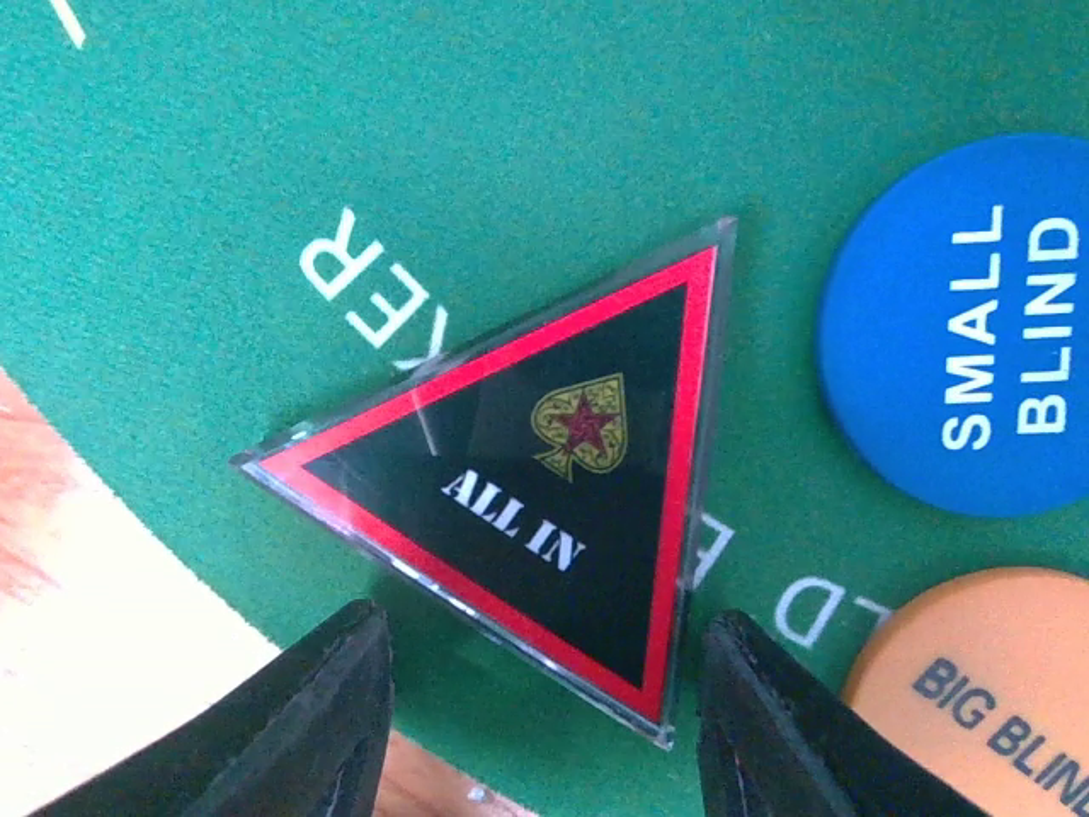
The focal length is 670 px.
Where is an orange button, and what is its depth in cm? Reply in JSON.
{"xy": [970, 679], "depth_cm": 9.2}
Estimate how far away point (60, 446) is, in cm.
9.7
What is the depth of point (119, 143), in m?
0.087
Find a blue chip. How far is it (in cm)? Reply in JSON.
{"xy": [955, 358], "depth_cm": 8.4}
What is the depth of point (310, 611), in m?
0.097
